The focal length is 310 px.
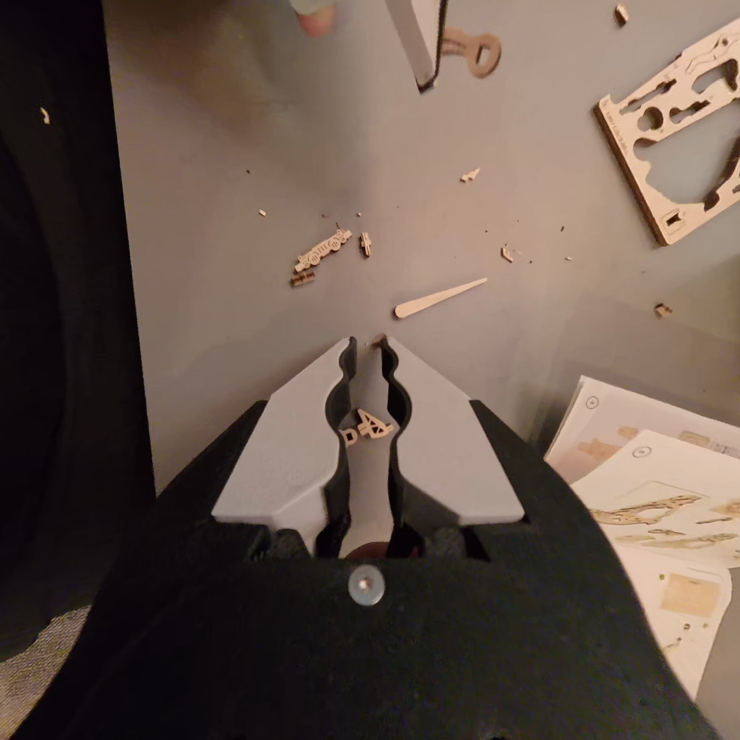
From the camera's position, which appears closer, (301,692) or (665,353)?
(301,692)

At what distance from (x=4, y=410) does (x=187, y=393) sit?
6.6cm

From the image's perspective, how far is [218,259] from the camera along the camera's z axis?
0.477ft

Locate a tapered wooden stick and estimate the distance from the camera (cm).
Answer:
(438, 298), 16.1 cm

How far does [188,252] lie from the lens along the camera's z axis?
5.64 inches

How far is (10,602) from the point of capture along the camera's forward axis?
6.26 inches

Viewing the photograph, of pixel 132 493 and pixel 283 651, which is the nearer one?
pixel 283 651

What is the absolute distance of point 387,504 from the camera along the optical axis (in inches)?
6.39

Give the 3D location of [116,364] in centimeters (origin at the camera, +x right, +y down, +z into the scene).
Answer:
(-12.0, -0.2, 14.7)

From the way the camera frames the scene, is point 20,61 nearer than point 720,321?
Yes

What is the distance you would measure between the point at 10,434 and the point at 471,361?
8.28 inches

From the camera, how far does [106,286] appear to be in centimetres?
14.3

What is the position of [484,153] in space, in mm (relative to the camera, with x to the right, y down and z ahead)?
(61, -115, 165)

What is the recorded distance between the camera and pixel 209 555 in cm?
5.6

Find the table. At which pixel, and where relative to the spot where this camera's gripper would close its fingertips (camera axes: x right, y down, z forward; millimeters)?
(240, 140), offset (-61, -93, -7)

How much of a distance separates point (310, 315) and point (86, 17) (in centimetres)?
16.1

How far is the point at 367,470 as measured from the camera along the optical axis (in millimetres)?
160

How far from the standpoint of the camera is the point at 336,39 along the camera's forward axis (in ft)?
0.49

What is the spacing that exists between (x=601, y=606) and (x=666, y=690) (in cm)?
1.0
